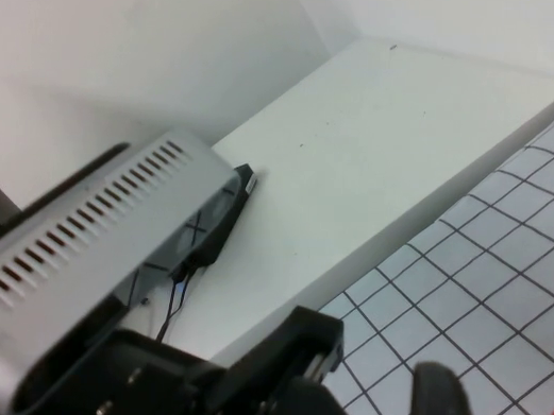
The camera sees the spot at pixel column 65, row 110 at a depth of 43 inches.
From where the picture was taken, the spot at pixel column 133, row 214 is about 6 inches away.
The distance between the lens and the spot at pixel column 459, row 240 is 23 inches.
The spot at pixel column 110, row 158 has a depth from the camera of 7 inches.
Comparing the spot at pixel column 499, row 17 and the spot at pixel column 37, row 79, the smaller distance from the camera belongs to the spot at pixel column 499, row 17.
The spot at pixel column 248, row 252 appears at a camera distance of 32 inches.
